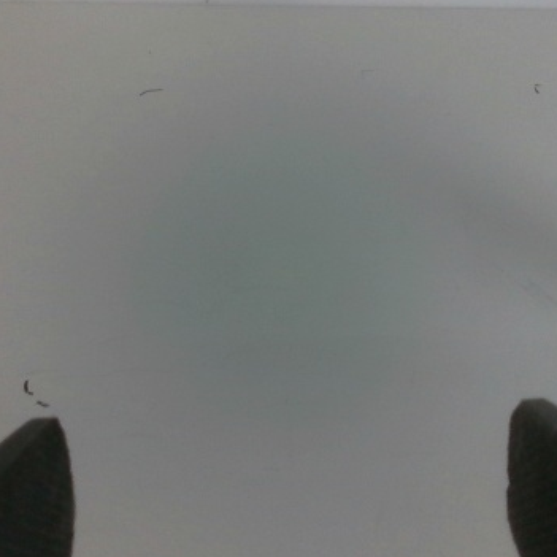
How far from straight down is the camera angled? 49 deg
